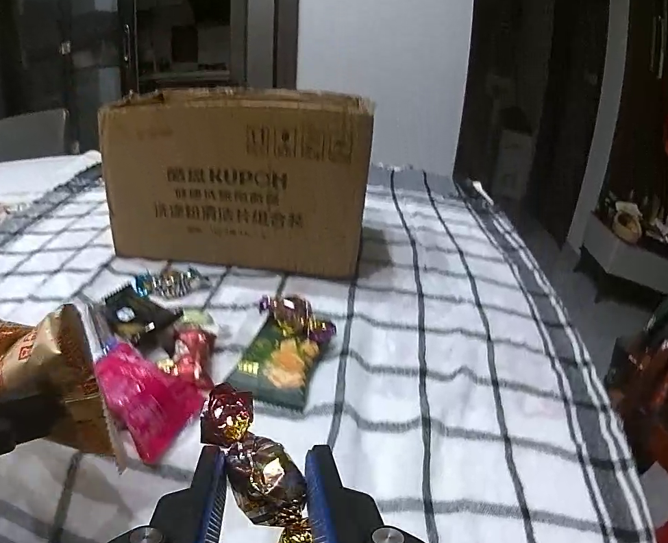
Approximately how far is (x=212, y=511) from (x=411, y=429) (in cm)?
17.9

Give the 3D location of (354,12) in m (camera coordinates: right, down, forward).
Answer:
(0.107, -0.904, 1.273)

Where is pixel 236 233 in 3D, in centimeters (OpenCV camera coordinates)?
(-8.3, -3.4, 36.0)

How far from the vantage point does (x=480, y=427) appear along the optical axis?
243 mm

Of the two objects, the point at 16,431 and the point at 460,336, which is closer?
the point at 16,431

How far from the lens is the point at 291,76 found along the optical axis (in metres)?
1.41

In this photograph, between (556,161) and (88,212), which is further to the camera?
(556,161)

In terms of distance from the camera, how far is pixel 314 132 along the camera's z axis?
31.4 centimetres

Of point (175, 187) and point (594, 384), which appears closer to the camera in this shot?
point (594, 384)

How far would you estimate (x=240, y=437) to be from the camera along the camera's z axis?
4.31 inches

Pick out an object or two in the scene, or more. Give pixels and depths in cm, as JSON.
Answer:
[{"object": "cardboard box", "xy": [236, 181], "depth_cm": 33.6}, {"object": "pink packet", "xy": [150, 407], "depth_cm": 19.9}, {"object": "black-and-white checked cloth", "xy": [431, 393], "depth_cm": 26.5}, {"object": "green packet", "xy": [283, 363], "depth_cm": 26.0}, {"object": "foil-wrapped candy", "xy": [263, 476], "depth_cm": 9.9}]

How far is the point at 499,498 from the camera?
197 millimetres

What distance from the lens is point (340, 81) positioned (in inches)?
55.22

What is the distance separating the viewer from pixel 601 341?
5.602ft

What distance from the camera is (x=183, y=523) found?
0.07 metres

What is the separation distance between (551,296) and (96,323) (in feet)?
1.38

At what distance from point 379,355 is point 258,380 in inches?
3.57

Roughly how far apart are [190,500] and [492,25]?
13.462 feet
